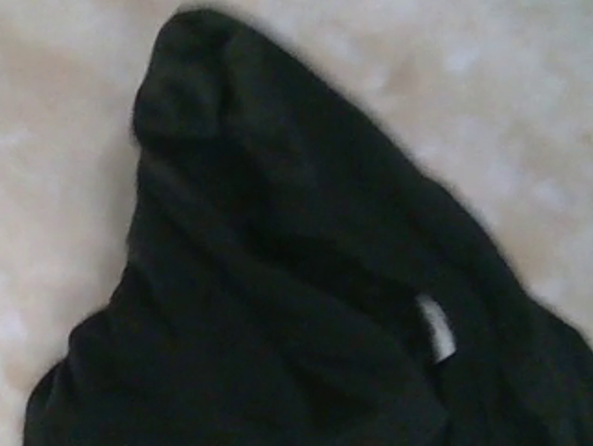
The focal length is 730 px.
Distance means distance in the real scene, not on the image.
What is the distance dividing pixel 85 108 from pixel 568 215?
0.904ft

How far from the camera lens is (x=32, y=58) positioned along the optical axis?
0.325 metres

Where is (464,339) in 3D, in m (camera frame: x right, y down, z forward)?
(0.074, 0.053, 0.338)

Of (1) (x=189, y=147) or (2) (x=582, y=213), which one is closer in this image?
(1) (x=189, y=147)

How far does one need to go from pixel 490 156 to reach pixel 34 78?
25.0cm

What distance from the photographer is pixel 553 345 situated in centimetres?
34.4

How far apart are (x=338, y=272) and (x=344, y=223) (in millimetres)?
21

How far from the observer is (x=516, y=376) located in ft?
1.098

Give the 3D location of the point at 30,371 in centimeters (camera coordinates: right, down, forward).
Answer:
(-10.6, 5.9, 27.5)

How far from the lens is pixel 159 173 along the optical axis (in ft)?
0.946

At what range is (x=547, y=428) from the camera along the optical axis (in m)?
0.323

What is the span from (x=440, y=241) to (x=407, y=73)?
0.122 metres

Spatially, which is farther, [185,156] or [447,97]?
[447,97]

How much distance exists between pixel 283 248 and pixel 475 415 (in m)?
0.112

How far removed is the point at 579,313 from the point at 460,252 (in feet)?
0.370

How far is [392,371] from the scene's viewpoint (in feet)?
0.912

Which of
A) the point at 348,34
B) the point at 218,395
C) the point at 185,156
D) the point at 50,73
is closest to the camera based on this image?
the point at 218,395

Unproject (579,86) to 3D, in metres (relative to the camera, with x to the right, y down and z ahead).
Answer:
(0.169, -0.081, 0.484)

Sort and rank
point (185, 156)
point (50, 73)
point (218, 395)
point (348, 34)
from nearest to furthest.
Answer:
point (218, 395) → point (185, 156) → point (50, 73) → point (348, 34)

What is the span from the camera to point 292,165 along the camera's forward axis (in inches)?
12.03

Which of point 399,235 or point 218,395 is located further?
point 399,235

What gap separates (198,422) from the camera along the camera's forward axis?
0.880 ft

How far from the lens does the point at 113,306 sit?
0.277 meters
